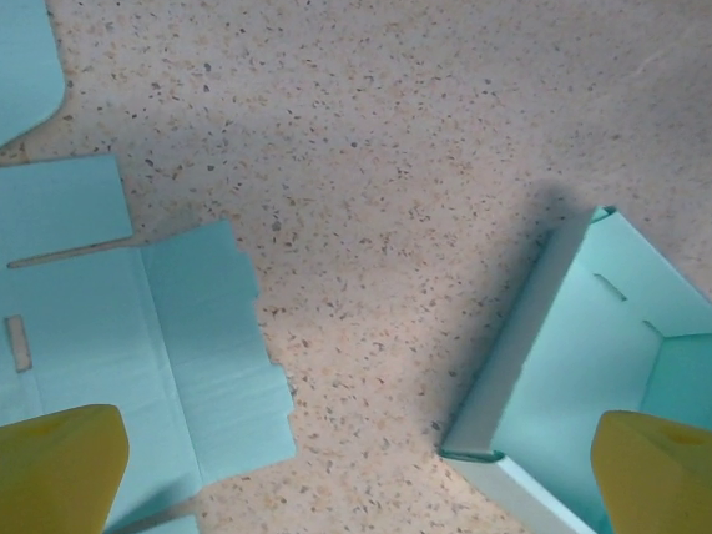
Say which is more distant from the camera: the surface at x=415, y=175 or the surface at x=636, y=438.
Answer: It would be the surface at x=415, y=175.
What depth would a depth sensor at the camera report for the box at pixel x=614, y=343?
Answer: Maybe 28.4 cm.
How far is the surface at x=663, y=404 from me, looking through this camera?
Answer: I'd estimate 27.1 cm.
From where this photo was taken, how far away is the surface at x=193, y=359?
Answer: Around 18.7 cm.
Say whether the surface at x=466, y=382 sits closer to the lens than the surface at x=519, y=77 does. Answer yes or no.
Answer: yes
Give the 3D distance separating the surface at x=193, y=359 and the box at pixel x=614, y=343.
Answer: About 23.4 cm.
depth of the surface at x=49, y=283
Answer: Depth: 17.9 cm.
